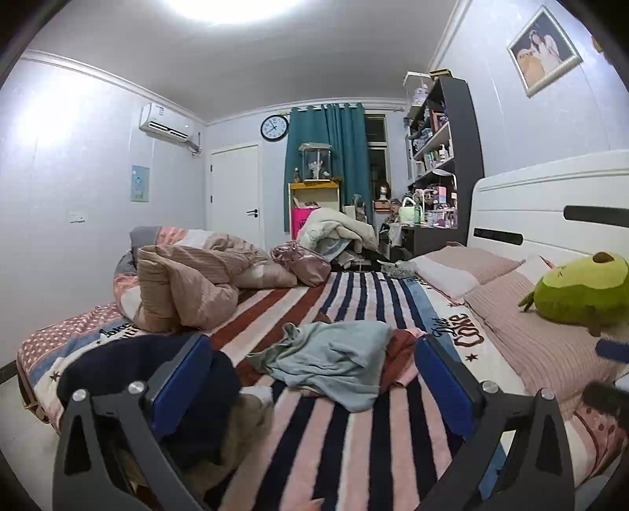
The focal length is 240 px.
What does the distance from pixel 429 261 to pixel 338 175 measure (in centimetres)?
207.2

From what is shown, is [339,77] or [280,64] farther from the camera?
[339,77]

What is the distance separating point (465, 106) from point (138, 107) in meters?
3.267

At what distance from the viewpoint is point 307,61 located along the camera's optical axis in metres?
1.953

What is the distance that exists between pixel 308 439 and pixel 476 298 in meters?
0.762

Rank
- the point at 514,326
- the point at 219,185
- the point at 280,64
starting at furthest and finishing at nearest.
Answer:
the point at 219,185
the point at 280,64
the point at 514,326

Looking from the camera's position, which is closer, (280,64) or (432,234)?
(432,234)

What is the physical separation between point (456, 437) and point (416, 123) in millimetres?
2887

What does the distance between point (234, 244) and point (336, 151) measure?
7.519 feet

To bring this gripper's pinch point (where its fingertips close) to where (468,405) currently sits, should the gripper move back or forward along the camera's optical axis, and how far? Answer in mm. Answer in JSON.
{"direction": "back", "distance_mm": 74}

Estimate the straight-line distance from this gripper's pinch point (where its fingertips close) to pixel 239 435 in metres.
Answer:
0.242

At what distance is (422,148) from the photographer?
2.121 m

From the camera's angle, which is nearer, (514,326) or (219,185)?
(514,326)

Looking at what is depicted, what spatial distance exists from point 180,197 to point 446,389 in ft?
11.289

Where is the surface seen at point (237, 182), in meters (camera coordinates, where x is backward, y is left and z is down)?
(-3.285, 1.134, -1.237)

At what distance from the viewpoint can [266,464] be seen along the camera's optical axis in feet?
0.832

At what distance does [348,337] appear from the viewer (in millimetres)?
476

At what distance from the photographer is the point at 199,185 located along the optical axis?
320.1 centimetres

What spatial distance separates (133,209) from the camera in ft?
6.511

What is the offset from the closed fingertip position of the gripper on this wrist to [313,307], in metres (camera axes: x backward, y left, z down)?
(-0.798, 0.001, 0.128)

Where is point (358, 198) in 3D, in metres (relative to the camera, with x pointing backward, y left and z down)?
(-2.937, -0.568, -0.851)

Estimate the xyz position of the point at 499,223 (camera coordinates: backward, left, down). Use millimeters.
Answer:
(-1036, -1036, -237)

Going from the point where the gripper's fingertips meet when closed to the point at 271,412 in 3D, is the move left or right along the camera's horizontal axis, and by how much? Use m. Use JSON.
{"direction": "left", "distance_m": 0.074}

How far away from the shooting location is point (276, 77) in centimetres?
226.1

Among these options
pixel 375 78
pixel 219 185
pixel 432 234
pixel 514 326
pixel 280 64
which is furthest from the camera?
pixel 219 185

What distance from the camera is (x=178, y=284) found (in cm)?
59.4

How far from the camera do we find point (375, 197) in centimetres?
309.7
